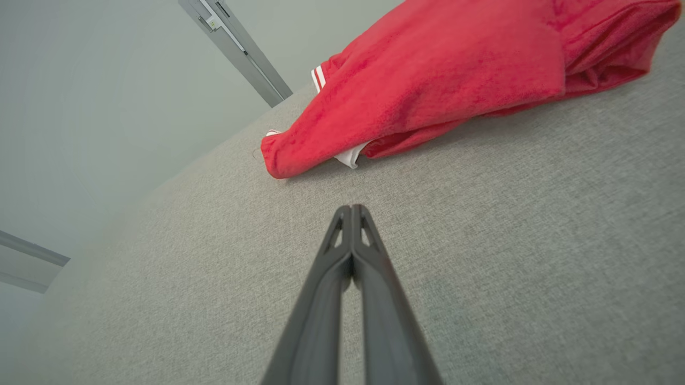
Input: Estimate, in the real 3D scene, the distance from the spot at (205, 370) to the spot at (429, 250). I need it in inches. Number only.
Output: 6.8
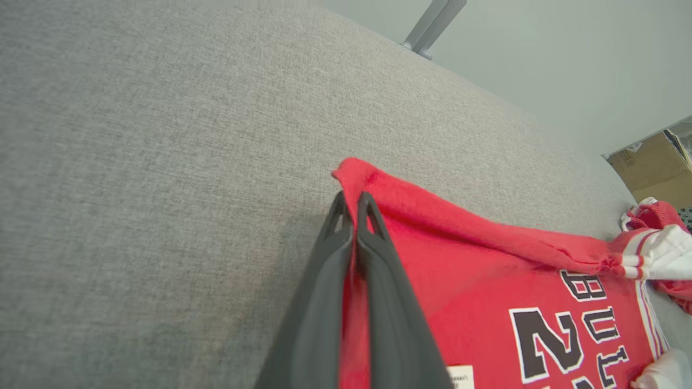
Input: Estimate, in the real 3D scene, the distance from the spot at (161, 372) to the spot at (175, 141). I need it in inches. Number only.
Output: 3.8
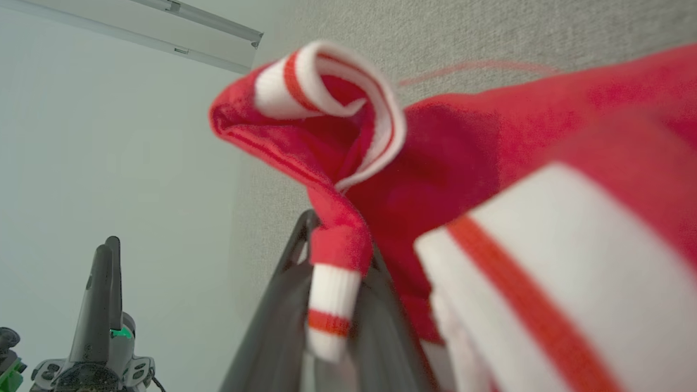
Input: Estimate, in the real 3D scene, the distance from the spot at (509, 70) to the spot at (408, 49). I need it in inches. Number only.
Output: 2.8
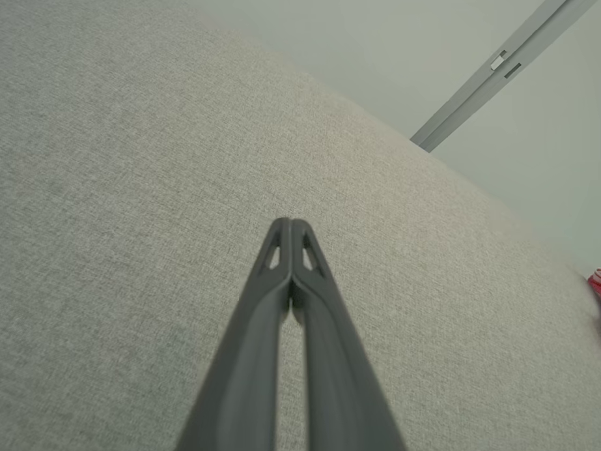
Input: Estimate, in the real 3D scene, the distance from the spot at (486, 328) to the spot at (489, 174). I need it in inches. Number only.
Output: 25.0
